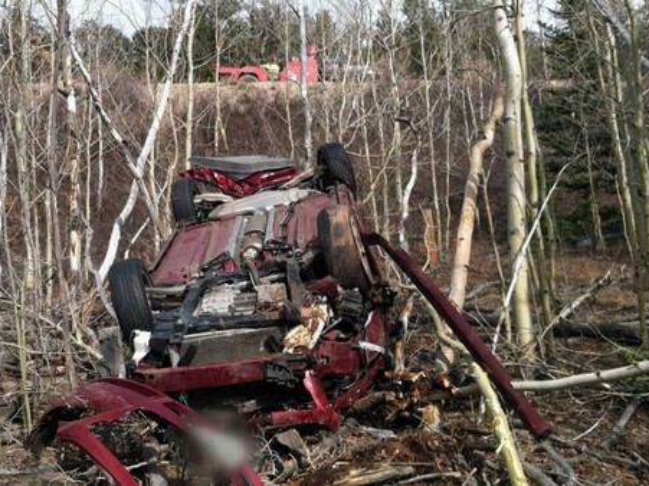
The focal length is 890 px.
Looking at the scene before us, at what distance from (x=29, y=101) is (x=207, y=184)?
6.76 ft

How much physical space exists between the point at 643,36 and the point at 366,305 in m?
5.20

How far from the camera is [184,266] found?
7653mm

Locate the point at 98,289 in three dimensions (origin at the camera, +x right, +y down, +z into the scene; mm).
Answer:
(-2148, 445, 8381)

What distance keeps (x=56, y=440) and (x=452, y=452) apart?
2.36 metres

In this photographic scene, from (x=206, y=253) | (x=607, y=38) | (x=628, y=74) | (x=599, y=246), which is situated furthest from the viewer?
(x=599, y=246)

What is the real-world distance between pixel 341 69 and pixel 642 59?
1494 centimetres

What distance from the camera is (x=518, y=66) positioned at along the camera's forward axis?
6.62 metres

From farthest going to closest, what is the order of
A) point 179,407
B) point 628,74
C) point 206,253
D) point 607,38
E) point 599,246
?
point 599,246 > point 607,38 > point 628,74 > point 206,253 > point 179,407

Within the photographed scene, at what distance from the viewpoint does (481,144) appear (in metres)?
7.09

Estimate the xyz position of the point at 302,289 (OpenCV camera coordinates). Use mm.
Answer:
(-160, 347, 6597)

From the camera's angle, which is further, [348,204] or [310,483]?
[348,204]

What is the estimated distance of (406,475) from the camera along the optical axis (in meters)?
5.19

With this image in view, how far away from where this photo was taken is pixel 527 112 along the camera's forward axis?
8006 mm

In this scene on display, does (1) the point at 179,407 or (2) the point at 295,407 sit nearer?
(1) the point at 179,407

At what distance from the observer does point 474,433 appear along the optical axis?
5.82 m

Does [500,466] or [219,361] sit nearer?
[500,466]

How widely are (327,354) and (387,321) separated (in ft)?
4.30

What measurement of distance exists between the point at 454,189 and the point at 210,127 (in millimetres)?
9369

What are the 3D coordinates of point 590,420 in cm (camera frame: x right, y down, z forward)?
(194, 130, 658)

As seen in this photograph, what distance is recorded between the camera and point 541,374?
709 centimetres

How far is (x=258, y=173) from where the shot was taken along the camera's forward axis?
369 inches

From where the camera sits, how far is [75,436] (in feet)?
14.5
